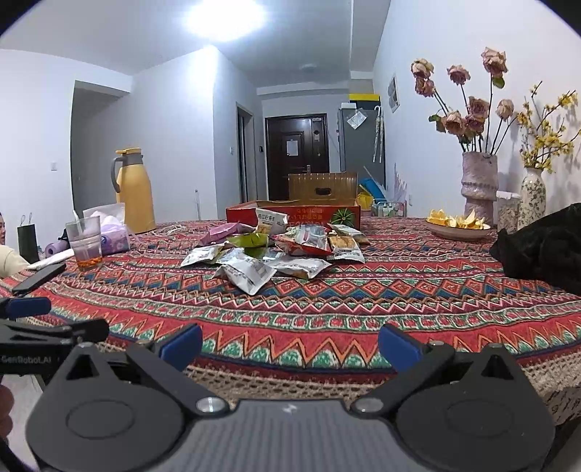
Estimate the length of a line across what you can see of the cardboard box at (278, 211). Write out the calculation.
Actual size ≈ 32.5 cm
Edge pixels: (226, 210), (360, 214)
Size in the image = sqrt((360 - 226)^2 + (214 - 210)^2) = 134 px
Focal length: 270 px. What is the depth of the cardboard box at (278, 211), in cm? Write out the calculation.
Distance from the camera = focal length * actual size / size in the image = 270 * 32.5 / 134 = 65.5 cm
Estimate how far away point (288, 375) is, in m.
0.19
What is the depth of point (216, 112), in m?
2.84
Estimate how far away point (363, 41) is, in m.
2.27
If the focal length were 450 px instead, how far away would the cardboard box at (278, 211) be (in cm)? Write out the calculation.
Distance from the camera = focal length * actual size / size in the image = 450 * 32.5 / 134 = 109.1 cm
